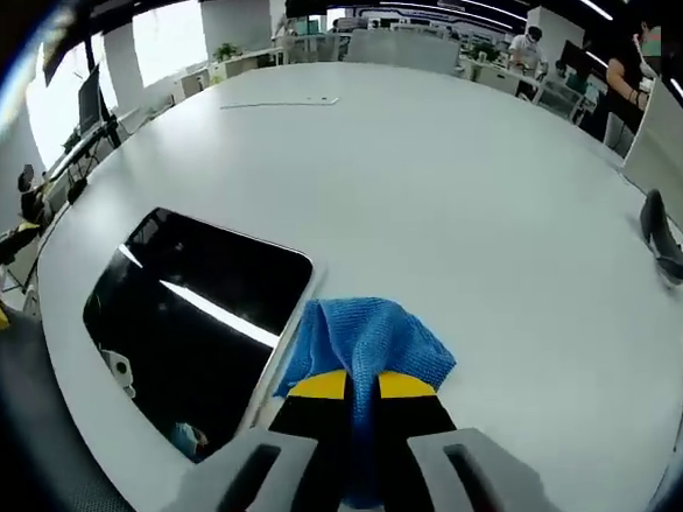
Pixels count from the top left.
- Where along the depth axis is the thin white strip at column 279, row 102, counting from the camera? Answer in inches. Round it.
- 16 in from the camera.
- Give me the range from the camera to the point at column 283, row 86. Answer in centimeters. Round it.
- Around 52 cm.
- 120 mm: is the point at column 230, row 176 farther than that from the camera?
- yes
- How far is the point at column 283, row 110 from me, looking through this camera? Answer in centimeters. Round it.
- Its depth is about 38 cm.
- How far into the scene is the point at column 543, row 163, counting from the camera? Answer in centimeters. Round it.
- Approximately 28 cm.
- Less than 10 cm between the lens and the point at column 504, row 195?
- no
